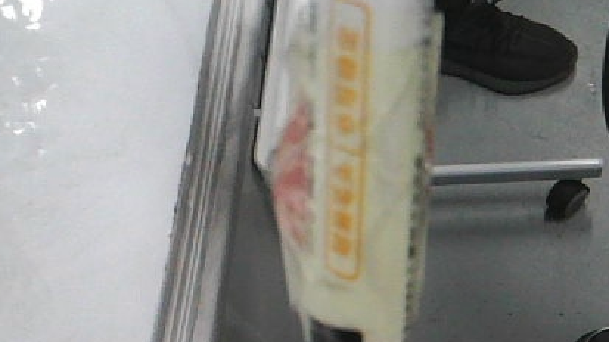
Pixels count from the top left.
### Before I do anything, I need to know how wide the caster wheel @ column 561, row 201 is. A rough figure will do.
56 mm

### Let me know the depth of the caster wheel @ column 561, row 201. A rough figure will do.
1106 mm

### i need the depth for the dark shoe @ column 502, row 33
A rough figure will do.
1208 mm

